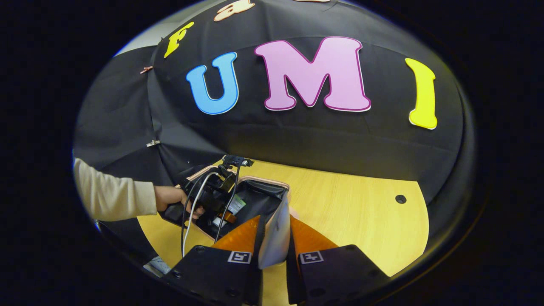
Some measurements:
Q1. Which is the far one, the spot at (165, 165) or the spot at (338, 139)?
A1. spot at (165, 165)

Q2. what is distance of the spot at (268, 149) to the camera
In centimetres, please. Number only.
A2. 63.8

Q3. Checking: how far is the spot at (359, 174) from my camera right now in centimetres? Number only.
A3. 50.6

Q4. Quick one: depth of the spot at (265, 177) in centimetres? Number only.
A4. 61.8

Q5. farther from camera: the spot at (353, 146) than the spot at (335, 69)?
A5. Yes

Q6. Roughly how far is the spot at (268, 149) from the spot at (359, 174) in the actual scene in centimetres? Number only.
A6. 44.1

Q7. Taking depth into account, what's the distance between the spot at (265, 177) and the spot at (353, 146) in centimetres? Number only.
A7. 40.2

